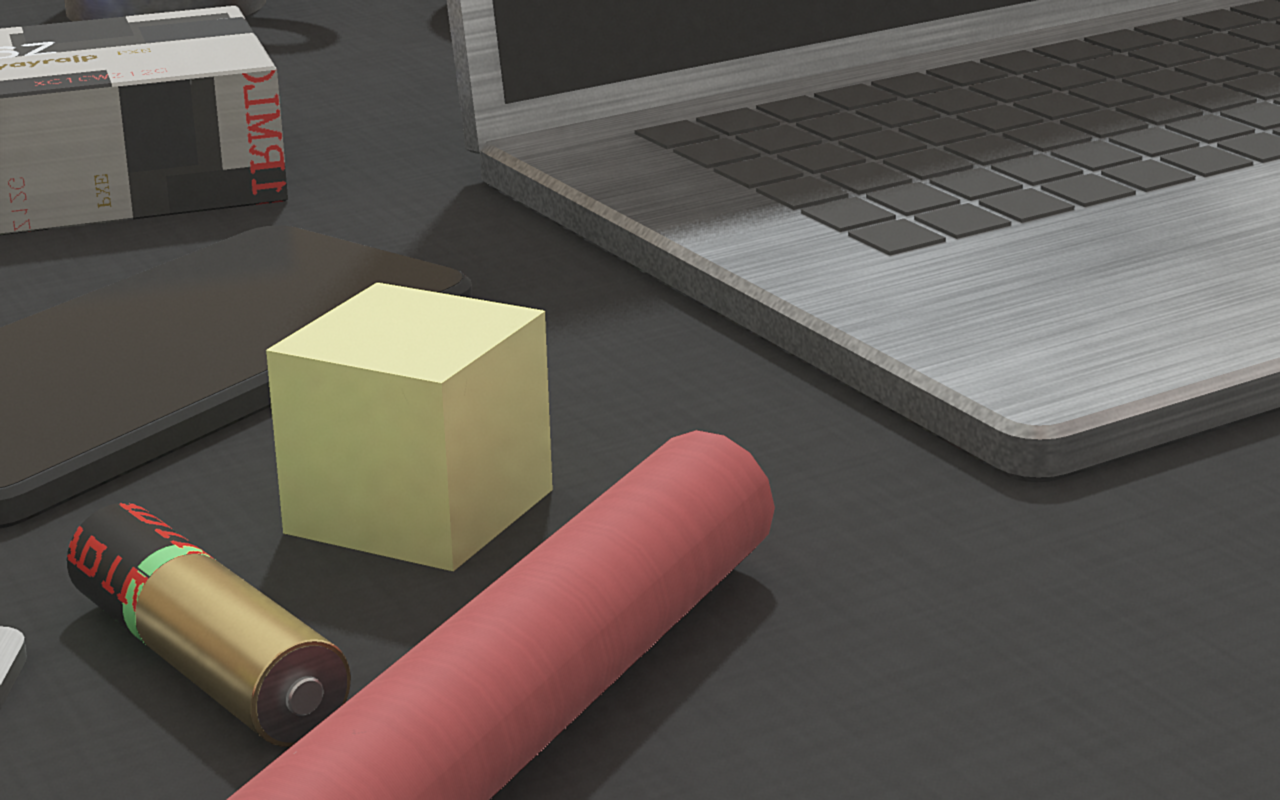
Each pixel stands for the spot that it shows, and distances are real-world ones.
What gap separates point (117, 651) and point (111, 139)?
22.7 cm

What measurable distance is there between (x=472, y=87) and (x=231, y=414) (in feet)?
0.53

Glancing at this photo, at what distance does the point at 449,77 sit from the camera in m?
0.74

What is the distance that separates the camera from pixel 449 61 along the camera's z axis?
75.4cm

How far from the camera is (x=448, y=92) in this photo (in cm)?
72.4

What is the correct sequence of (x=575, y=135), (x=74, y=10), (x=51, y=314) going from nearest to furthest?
(x=51, y=314), (x=575, y=135), (x=74, y=10)

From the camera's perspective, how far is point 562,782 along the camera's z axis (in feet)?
1.25

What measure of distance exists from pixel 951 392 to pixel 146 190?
0.24 metres

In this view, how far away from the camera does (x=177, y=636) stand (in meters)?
0.40

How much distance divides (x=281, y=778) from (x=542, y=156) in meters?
0.31

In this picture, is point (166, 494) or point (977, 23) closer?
point (166, 494)

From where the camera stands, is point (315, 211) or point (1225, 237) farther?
point (315, 211)

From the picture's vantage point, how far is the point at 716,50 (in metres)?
0.67

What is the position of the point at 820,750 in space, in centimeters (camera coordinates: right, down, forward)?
(2.8, 5.5, 38.8)

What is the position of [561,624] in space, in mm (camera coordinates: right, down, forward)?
(-12, 35, 381)

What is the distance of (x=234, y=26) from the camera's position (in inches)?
25.93

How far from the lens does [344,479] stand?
0.45 metres
